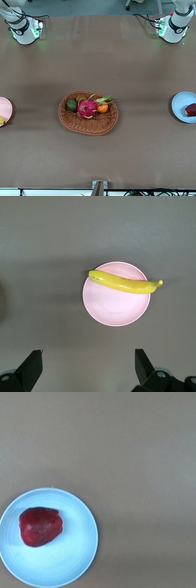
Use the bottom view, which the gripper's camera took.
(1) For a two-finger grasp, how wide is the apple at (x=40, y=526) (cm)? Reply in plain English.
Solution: Probably around 7.7 centimeters.
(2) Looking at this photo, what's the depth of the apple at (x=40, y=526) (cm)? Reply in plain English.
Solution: The depth is 53.9 centimeters.
